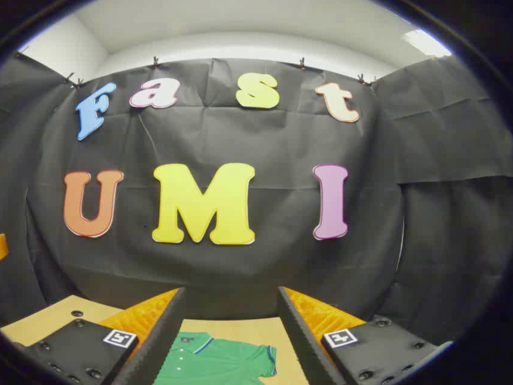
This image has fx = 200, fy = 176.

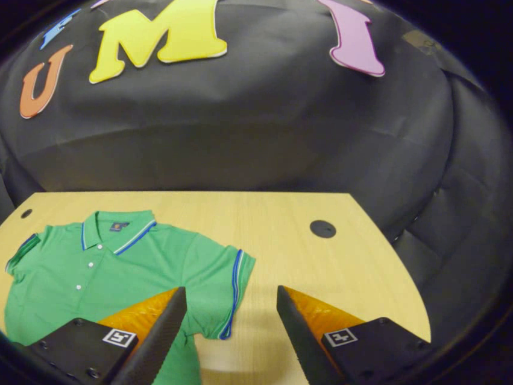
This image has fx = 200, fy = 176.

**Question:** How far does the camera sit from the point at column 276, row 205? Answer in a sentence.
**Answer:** The photo places the point at column 276, row 205 at a depth of 424mm.

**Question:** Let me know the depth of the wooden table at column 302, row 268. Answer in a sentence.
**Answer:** The camera depth at the wooden table at column 302, row 268 is 267mm.

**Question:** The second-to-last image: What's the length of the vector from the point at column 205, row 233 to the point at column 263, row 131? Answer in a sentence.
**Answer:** The estimated distance from the point at column 263, row 131 to the point at column 205, row 233 is 476mm.

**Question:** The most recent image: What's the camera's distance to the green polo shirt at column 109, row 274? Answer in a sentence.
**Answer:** The distance from the camera to the green polo shirt at column 109, row 274 is 205mm.

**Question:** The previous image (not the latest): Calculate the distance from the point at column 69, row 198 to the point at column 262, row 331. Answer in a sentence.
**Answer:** Between the point at column 69, row 198 and the point at column 262, row 331, the distance is 917mm.

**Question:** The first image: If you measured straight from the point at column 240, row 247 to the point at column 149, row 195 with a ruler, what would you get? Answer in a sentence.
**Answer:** Taking depth into account, the point at column 240, row 247 and the point at column 149, row 195 are 374mm apart.

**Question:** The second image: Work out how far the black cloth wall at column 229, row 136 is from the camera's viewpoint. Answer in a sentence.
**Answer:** The camera is separated from the black cloth wall at column 229, row 136 by 395mm.

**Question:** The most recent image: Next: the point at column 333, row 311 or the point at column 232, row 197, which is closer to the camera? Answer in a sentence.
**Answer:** Out of the point at column 333, row 311 and the point at column 232, row 197, closest to the camera is the point at column 333, row 311.

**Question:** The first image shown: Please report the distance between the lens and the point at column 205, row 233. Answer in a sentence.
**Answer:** From the lens, the point at column 205, row 233 is about 609mm away.

